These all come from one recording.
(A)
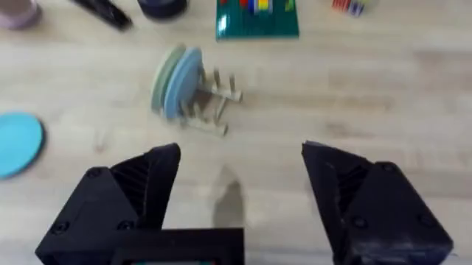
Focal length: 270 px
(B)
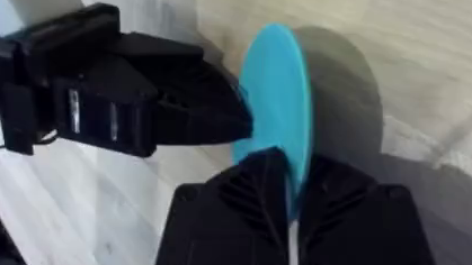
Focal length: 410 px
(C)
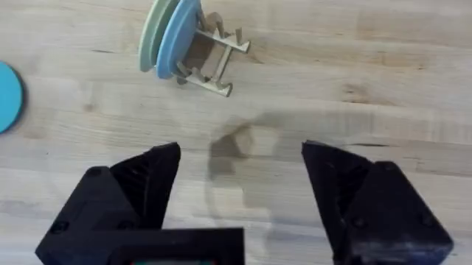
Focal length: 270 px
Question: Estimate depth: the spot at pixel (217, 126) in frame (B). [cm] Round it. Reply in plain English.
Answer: The image puts the spot at pixel (217, 126) in frame (B) at a depth of 24 centimeters.

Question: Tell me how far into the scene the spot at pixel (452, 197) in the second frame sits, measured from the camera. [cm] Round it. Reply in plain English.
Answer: The camera's distance to the spot at pixel (452, 197) in the second frame comes out to 18 centimeters.

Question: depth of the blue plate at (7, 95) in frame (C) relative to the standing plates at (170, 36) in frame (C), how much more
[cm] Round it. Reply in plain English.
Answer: The difference in camera distance, the blue plate at (7, 95) in frame (C) minus the standing plates at (170, 36) in frame (C), is 11 centimeters.

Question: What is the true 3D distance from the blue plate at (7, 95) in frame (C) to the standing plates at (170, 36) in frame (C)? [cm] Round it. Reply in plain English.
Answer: Straight-line distance, the blue plate at (7, 95) in frame (C) to the standing plates at (170, 36) in frame (C): 29 centimeters.

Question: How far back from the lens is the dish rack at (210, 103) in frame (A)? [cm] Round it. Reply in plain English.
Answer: In camera coordinates, the dish rack at (210, 103) in frame (A) has a depth of 46 centimeters.

